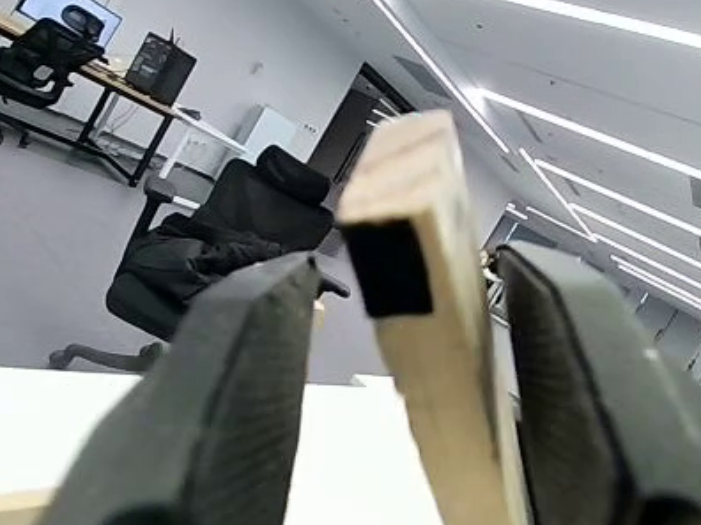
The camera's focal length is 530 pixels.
> Do you think point (x=501, y=518) or point (x=577, y=278) is closer to the camera? Reply in plain English.
The closer one is point (x=577, y=278).
> Checking: how far is point (x=537, y=421) from my camera right now? (Unit: inches) Reply in plain English.
About 2.9 in.
> i need the depth for point (x=392, y=271)
(Unit: inches) Reply in plain English.
About 3.1 in from the camera.
